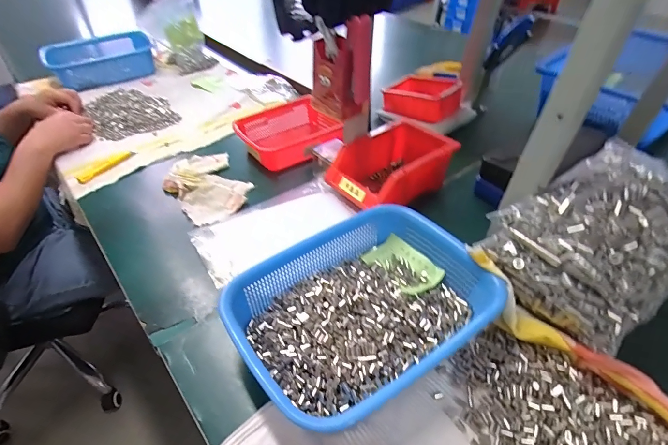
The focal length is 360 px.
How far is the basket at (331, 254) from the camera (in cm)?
41.8
